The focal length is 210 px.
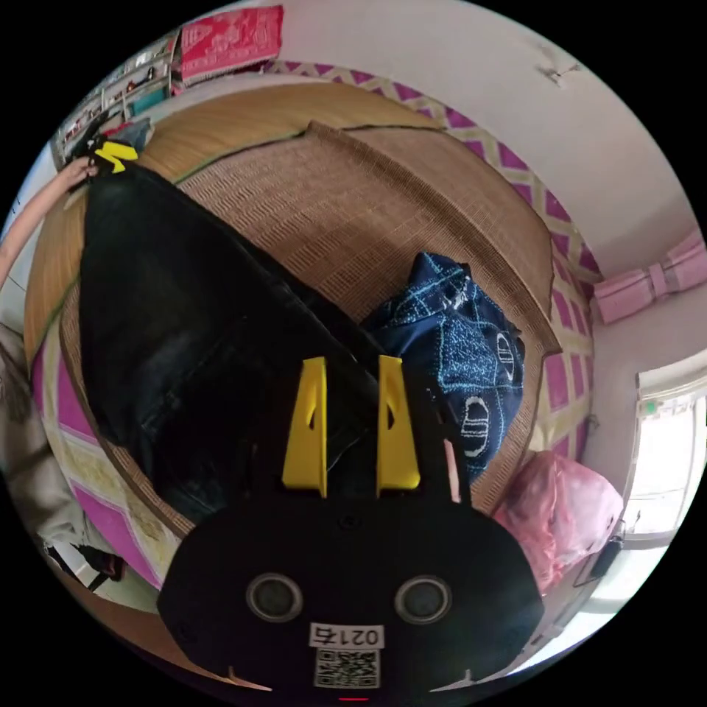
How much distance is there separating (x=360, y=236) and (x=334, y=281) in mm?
136

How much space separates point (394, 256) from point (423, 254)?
75 mm

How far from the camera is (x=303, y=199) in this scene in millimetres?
378

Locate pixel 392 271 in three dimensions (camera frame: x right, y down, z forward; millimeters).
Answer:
(69, -179, 387)

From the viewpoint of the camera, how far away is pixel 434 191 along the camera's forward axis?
429 millimetres

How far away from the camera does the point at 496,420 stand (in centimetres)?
28.5

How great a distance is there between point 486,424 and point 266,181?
2.207 feet

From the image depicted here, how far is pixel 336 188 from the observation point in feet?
1.352

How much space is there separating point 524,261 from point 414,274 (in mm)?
662

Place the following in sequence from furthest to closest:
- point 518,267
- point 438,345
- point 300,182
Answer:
1. point 518,267
2. point 300,182
3. point 438,345

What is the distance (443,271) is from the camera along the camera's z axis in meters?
0.342

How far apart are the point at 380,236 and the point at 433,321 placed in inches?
9.85

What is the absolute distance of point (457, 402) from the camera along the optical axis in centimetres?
27.1

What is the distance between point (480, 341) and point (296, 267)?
337mm

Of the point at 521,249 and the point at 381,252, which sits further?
the point at 521,249

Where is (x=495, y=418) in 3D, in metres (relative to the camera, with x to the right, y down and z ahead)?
(0.219, 0.088, 0.285)

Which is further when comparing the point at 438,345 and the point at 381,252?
the point at 381,252

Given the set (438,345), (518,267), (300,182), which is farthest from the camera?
(518,267)

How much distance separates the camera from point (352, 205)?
410 millimetres

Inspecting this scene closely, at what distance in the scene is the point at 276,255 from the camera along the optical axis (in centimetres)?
33.0

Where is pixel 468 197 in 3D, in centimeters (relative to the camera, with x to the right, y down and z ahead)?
(42.4, -62.9, 58.9)

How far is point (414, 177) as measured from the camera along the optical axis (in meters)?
0.427
